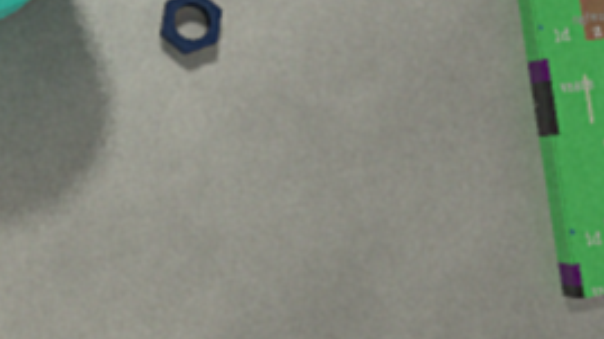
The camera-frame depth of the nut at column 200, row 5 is 365 mm.
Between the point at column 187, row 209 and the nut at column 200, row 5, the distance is 70 mm.
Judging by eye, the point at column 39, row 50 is 361 mm from the camera.
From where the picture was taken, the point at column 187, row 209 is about 373 mm away.
